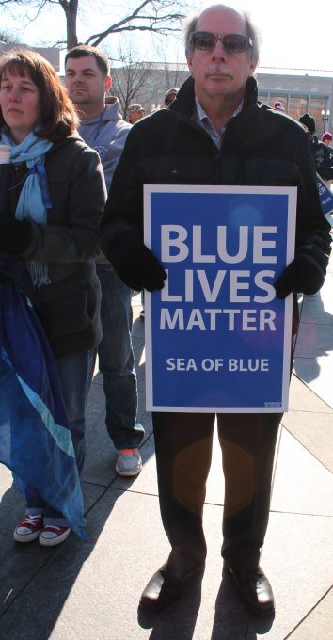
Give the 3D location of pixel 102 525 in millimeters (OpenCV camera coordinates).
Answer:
(-285, 909, 2656)

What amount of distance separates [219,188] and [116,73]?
29681 millimetres

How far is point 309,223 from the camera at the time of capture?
2.05 m

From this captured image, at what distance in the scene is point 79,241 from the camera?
2191mm

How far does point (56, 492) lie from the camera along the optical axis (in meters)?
2.20

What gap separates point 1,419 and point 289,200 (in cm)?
124

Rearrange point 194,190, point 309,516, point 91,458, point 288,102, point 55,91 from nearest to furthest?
1. point 194,190
2. point 55,91
3. point 309,516
4. point 91,458
5. point 288,102

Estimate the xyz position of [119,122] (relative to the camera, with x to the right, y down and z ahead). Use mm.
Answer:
(-234, -992, 3021)

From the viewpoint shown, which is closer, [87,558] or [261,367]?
[261,367]

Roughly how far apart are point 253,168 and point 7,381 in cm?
112

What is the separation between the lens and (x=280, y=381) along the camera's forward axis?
2.06 m

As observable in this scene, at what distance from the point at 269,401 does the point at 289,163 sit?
31.3 inches

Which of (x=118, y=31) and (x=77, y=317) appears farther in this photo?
(x=118, y=31)

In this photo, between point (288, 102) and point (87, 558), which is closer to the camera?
point (87, 558)

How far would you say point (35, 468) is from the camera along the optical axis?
2.14 m

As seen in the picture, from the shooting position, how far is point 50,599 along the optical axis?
7.32ft

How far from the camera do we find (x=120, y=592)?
226 cm

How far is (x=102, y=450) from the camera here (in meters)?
3.32

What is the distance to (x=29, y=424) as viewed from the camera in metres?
2.13

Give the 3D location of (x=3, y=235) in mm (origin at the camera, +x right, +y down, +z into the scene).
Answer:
(-553, -285, 2033)

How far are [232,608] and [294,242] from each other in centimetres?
134

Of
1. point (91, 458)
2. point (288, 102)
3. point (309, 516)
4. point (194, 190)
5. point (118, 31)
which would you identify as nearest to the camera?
point (194, 190)

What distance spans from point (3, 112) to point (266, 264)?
3.74 feet
